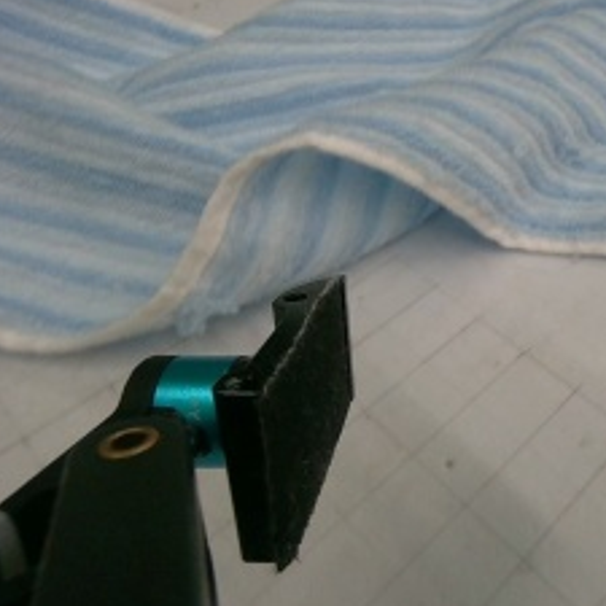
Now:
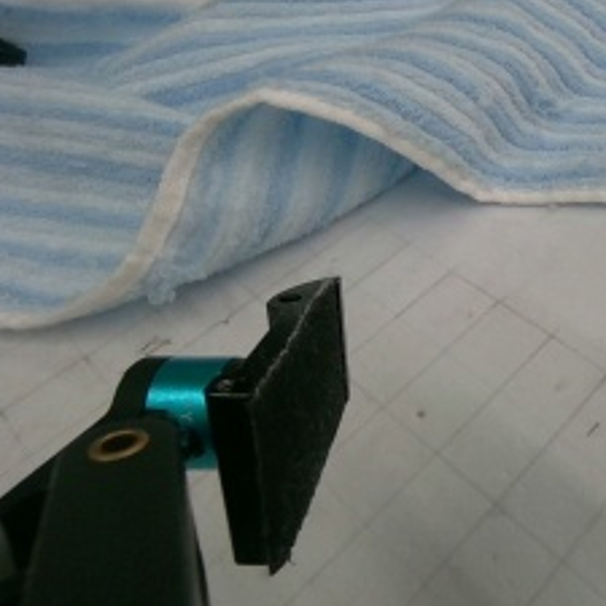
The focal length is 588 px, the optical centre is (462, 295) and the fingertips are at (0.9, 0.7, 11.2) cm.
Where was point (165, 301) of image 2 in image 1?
[194, 333]
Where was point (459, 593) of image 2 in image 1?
out of view
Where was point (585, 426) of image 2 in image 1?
out of view
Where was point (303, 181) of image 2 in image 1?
[336, 219]
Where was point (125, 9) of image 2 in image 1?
[153, 23]
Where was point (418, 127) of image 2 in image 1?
[457, 177]
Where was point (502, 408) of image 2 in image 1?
[528, 461]
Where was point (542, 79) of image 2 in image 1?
[570, 129]
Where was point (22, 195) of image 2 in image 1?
[41, 202]
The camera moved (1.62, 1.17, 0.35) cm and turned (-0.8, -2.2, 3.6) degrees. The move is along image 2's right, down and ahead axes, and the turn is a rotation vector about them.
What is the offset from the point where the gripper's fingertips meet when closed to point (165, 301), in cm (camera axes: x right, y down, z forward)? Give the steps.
Same point in image 1: (194, 333)
Lens distortion: small
Corrected for the turn = (194, 333) rotated by (0.8, 2.2, -3.6) degrees = (224, 340)
Parallax in x = 224 - 165 = 59 px
Pixels from centre = 224 - 462 = -238 px
Depth = (focal length · move right - pixels from centre · move ahead) / parallax = (588 · 1.62 - (-238) · 0.35) / 59 = (952.56 - (-83.3)) / 59 = 1035.86 / 59 = 17.6 cm
Right of the camera = (x - centre x) · depth / focal length = (165 - 462) · 17.6 / 588 = -8.9 cm
Down from the camera = (y - centre y) · depth / focal length = (301 - 295) · 17.6 / 588 = 0.2 cm
From the fingertips = (right, down, depth) - fingertips = (-8.9, 0.2, 17.6) - (0.9, 0.7, 11.2) = (-9.8, -0.5, 6.4) cm
Between the fingers? no
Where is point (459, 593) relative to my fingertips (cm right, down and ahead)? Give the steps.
Same point in image 1: out of view, so can't triangulate
Estimated depth ≈ 12.6 cm
Right of the camera = (x - centre x) · depth / focal length = (459 - 462) · 12.6 / 588 = -0.1 cm
Down from the camera = (y - centre y) · depth / focal length = (593 - 295) · 12.6 / 588 = 6.4 cm
From the fingertips = (right, down, depth) - fingertips = (-0.1, 6.4, 12.6) - (0.9, 0.7, 11.2) = (-1.0, 5.7, 1.4) cm
Between the fingers? no
